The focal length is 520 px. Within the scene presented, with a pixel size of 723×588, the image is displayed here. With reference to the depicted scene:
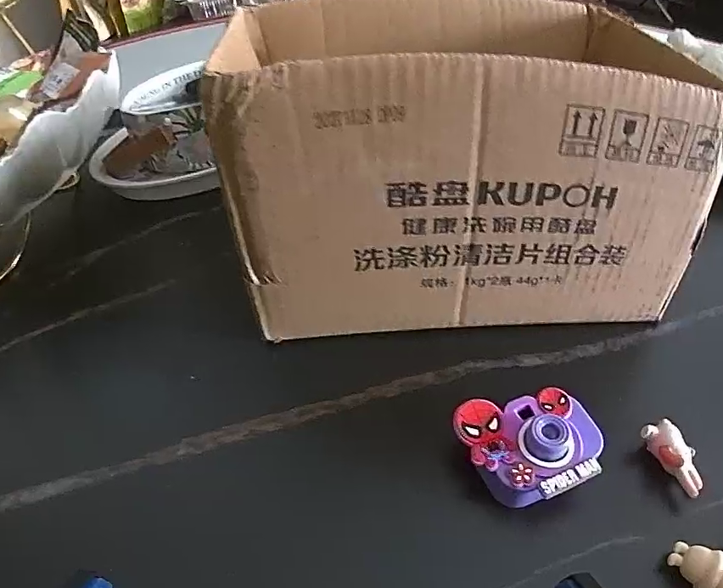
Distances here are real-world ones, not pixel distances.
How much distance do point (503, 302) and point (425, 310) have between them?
0.04 metres

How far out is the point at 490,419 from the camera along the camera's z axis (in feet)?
0.71

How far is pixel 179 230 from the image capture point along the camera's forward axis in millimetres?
378

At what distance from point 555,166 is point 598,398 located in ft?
0.39

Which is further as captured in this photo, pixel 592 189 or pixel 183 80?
pixel 183 80

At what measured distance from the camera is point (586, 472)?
7.64 inches

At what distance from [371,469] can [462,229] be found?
11.5 cm

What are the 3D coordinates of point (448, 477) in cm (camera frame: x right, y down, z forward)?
(3.9, 7.9, 21.7)

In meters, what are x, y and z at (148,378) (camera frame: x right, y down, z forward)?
(-0.118, 0.043, 0.271)

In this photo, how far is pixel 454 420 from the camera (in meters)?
0.22

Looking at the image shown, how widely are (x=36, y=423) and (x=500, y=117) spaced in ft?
0.93

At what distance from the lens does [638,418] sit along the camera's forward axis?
23.4cm

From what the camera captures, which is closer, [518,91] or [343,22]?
[518,91]

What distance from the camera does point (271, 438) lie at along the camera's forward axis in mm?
237

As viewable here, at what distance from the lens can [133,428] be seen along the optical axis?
246mm

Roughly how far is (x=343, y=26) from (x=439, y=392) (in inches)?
8.77

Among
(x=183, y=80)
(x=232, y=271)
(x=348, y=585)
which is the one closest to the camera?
(x=348, y=585)

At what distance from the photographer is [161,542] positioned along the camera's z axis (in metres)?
0.20

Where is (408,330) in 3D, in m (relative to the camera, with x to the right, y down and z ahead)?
(0.026, 0.020, 0.284)

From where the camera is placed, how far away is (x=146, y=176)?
0.42 metres

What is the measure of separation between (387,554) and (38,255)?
372mm

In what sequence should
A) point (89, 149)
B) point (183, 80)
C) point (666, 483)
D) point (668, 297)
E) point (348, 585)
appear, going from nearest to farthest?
point (348, 585) → point (666, 483) → point (668, 297) → point (89, 149) → point (183, 80)

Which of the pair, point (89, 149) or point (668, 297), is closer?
point (668, 297)
